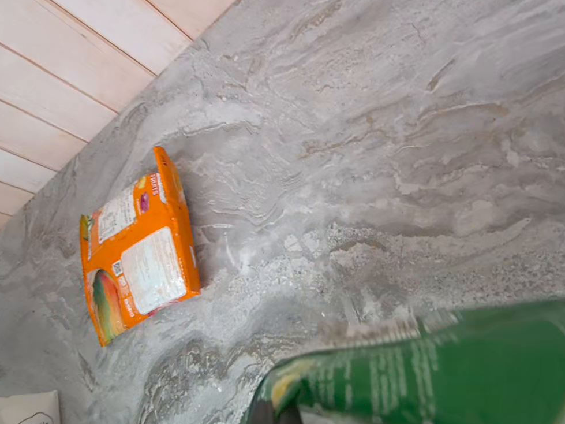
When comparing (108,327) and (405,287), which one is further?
(108,327)

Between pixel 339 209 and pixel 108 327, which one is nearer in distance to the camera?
pixel 339 209

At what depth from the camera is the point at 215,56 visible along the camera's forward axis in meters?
0.41

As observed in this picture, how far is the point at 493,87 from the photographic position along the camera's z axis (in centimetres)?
23.7

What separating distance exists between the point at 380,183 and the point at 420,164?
2.8 cm

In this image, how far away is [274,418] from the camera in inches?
3.36

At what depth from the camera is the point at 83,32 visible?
16.18 inches

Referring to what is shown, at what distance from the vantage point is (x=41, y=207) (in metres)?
0.58

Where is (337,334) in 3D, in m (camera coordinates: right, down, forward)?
(0.035, 0.074, 0.254)

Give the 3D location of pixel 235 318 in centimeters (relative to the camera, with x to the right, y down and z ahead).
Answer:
(-3.8, 7.8, 31.0)

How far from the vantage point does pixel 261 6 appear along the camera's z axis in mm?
386

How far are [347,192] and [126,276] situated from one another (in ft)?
0.72

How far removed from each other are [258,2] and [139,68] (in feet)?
0.55

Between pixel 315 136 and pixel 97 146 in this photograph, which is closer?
pixel 315 136

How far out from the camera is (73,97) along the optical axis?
1.558ft

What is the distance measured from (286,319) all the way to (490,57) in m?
0.21

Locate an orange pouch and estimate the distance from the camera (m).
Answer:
[135, 249], 0.356 m

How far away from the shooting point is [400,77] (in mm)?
276

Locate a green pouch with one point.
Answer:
[554,386]
